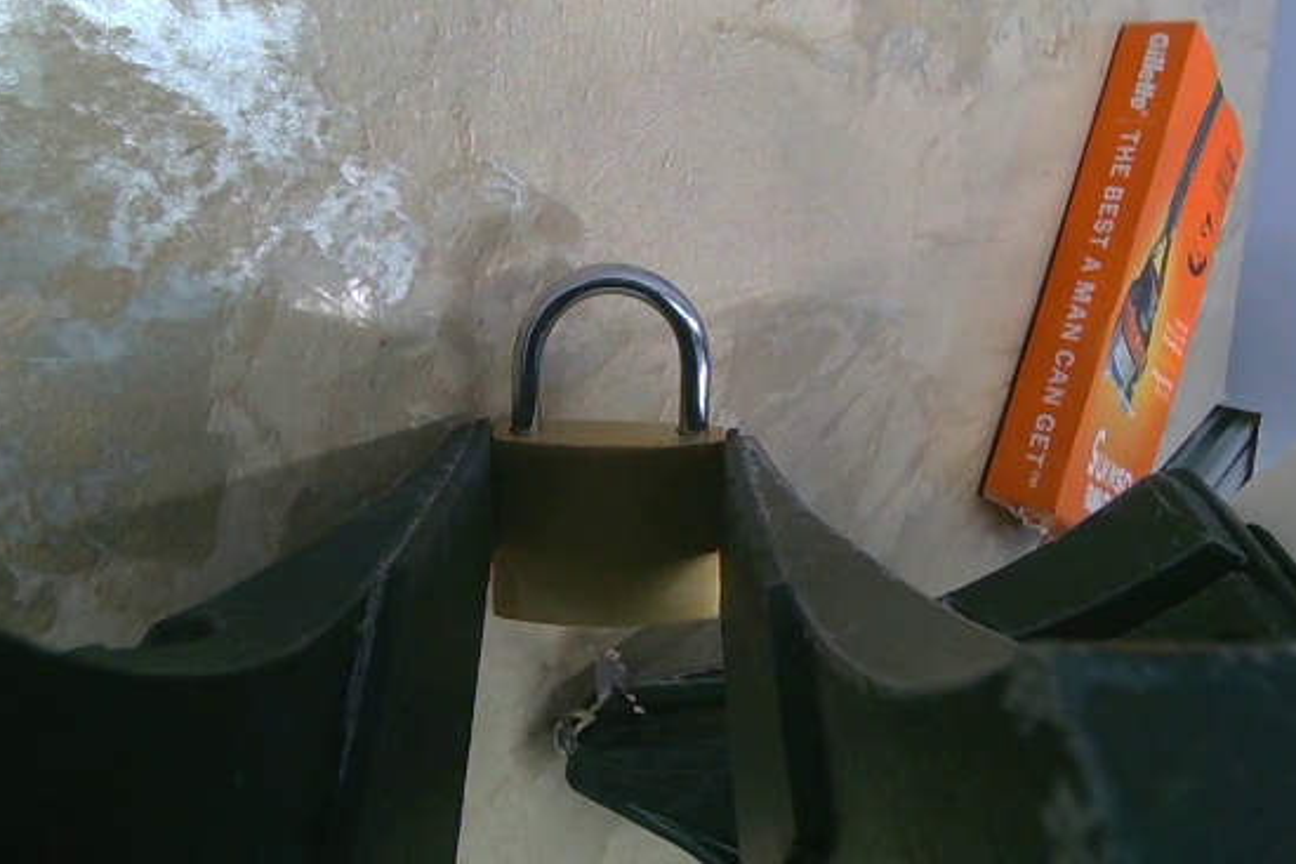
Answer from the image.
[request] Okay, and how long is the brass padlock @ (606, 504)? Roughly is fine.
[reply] Around 2 in, longest side.
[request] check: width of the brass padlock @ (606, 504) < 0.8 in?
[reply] no
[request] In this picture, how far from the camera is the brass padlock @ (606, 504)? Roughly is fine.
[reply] 5 in from the camera.
